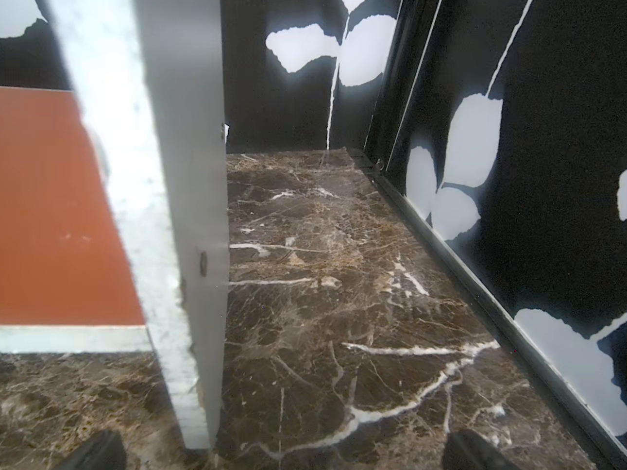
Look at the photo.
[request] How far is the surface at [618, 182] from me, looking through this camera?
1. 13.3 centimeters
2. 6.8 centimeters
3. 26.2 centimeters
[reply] 3
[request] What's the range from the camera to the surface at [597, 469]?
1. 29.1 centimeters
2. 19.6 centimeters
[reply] 2
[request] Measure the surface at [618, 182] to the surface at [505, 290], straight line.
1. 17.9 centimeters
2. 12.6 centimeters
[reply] 2
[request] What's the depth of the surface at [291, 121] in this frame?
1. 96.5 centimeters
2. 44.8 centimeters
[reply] 2
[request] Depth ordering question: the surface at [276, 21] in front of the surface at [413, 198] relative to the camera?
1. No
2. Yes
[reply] 2
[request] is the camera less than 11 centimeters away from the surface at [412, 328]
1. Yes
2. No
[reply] 2
